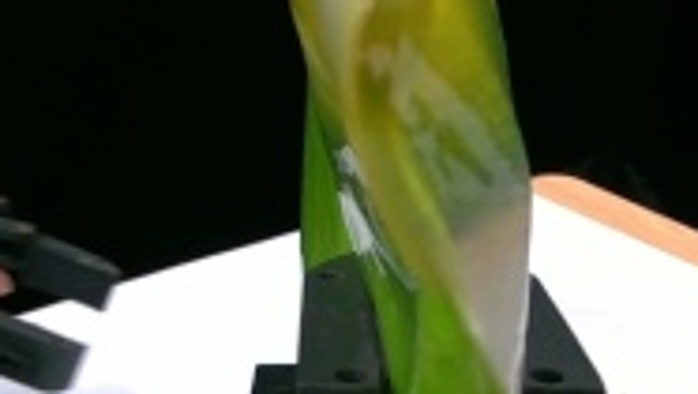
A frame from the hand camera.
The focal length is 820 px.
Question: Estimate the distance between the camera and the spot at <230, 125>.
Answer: 121.5 centimetres

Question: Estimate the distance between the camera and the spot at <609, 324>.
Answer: 29.8 centimetres

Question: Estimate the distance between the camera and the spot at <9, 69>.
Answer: 103.0 centimetres

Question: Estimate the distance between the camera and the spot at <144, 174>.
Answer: 116.9 centimetres

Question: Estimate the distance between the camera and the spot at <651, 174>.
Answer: 158.1 centimetres

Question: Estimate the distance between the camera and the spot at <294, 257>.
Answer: 54.3 centimetres

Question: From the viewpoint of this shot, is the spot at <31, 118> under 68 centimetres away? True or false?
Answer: false

